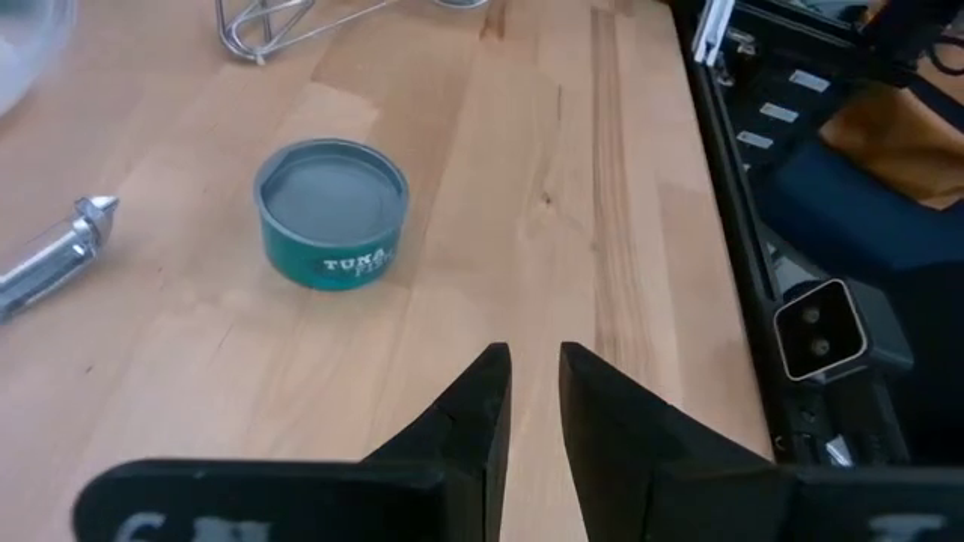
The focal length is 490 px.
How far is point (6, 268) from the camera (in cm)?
17.7
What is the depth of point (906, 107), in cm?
96.1
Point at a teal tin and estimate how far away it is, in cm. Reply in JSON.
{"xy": [329, 185], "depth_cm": 22.1}
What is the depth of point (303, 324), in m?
0.208
